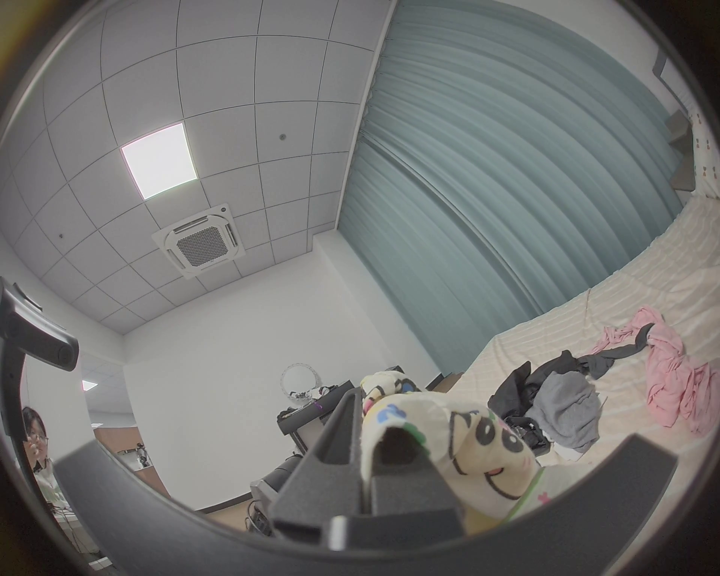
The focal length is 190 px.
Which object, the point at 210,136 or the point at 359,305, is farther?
the point at 359,305

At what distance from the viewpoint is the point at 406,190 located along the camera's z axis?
180.4 centimetres

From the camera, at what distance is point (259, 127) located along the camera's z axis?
4.407 feet

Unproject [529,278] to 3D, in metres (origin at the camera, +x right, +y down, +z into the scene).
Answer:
(1.273, -0.075, 1.166)

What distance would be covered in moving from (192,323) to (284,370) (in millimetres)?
1644

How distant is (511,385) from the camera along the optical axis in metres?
0.46

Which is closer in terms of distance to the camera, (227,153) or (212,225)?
(227,153)

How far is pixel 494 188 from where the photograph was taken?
1.14 meters

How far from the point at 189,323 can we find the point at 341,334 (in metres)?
2.40

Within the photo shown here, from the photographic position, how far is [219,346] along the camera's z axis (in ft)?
7.71

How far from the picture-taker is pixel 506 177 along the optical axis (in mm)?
1025

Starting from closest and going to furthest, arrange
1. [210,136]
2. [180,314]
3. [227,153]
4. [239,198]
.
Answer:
1. [210,136]
2. [227,153]
3. [239,198]
4. [180,314]

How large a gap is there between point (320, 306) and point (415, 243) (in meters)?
1.72

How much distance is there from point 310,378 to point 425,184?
2.64 meters

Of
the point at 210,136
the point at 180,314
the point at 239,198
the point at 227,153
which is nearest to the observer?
the point at 210,136

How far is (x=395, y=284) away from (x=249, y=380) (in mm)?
2381

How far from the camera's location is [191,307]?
2.48m

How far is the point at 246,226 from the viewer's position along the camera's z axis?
2.21 metres

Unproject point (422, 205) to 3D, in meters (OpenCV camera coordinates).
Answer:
(0.606, -0.799, 1.743)

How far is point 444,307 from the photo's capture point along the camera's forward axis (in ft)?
6.62

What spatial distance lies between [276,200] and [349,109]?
1361 millimetres

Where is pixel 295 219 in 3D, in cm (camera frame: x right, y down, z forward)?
(-91.7, -99.7, 263.4)

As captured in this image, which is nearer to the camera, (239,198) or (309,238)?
(239,198)
